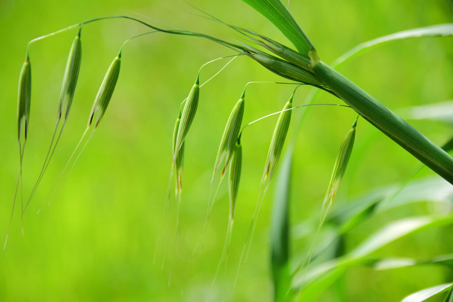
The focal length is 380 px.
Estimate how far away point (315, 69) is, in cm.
7.9
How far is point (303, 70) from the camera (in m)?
0.081
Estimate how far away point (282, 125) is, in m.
0.093
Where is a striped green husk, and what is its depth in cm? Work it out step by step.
Location: (339, 169)
Edge pixels: (320, 223), (358, 116)
Apparent size = sqrt((358 - 320)^2 + (223 - 116)^2) = 114 px
True size: about 2.9 cm
Depth = focal length * true size / apparent size = 380 * 2.9 / 114 = 9.7 cm
